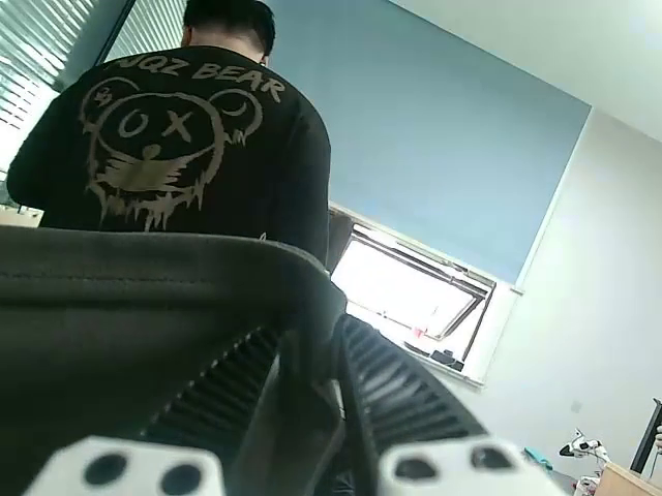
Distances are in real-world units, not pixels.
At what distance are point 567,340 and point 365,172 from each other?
144.4 centimetres

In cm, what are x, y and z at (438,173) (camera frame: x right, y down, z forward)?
(50.5, -39.6, 245.0)

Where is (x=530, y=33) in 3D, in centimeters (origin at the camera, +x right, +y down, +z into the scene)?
(92.4, -105.7, 230.1)

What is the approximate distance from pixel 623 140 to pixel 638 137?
9.8 cm

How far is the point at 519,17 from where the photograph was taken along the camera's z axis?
88.15 inches

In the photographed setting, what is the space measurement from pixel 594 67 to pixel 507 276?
1.121m

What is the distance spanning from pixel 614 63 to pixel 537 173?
0.612 metres

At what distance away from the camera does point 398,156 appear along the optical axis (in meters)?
2.435

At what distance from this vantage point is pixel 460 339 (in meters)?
2.457

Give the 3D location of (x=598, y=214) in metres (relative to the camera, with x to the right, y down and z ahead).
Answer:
(1.427, -0.190, 2.607)

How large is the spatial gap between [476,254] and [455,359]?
56.1cm

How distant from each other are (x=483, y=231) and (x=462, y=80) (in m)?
0.817

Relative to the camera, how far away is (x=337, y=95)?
2.431 metres

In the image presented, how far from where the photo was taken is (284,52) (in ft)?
7.964

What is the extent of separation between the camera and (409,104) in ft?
8.056

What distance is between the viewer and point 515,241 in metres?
2.502

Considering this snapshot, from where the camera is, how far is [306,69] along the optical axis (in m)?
2.429

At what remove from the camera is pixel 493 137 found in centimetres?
249.1
